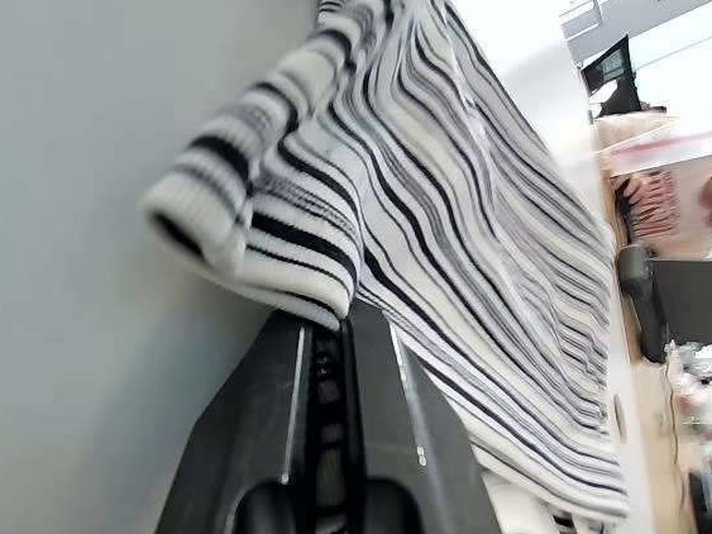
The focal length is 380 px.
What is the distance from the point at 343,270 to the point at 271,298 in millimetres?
15

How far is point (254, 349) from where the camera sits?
0.07 m

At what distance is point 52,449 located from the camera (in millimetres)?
62

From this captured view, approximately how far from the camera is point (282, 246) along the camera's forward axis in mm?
73

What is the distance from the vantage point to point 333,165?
9.1 cm

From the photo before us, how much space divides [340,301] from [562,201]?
21.2cm

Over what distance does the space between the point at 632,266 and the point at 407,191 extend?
0.60 metres

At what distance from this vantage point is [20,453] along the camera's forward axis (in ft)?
0.19

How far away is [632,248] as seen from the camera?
0.62 metres

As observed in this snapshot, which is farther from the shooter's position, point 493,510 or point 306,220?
point 306,220

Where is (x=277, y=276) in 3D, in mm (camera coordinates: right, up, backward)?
(-15, -2, -71)

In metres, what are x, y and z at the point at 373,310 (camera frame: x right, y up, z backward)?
(0.003, -0.008, -0.073)

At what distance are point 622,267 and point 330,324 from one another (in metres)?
0.66

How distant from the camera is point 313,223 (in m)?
0.08

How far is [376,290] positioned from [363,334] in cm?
3.8

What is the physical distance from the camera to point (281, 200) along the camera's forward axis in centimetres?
7.7

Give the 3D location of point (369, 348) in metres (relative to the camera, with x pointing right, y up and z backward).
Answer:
(0.002, -0.014, -0.067)

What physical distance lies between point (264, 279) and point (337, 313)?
0.01 metres

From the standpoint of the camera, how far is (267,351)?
0.212 feet
